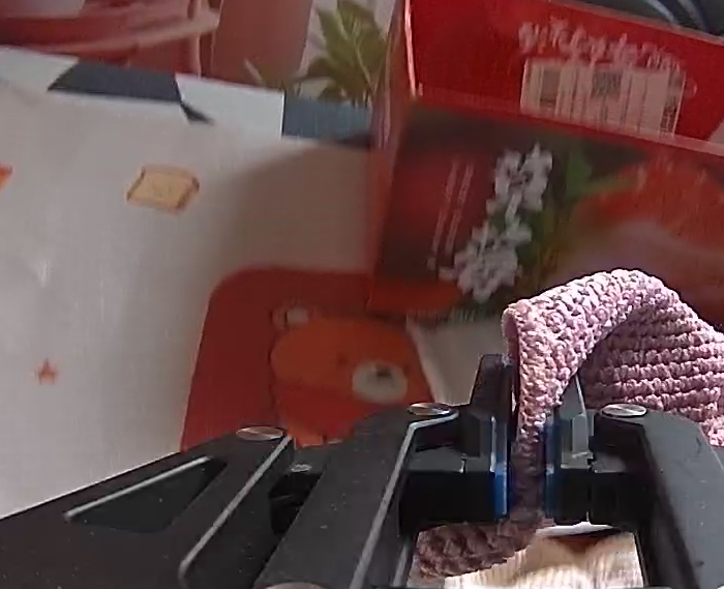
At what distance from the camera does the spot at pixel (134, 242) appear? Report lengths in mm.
433mm
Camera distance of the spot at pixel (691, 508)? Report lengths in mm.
74mm
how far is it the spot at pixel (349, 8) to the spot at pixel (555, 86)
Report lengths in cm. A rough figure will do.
43cm
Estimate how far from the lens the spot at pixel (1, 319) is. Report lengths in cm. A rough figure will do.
37cm
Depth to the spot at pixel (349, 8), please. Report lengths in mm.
902mm
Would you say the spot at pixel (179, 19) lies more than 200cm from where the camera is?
no
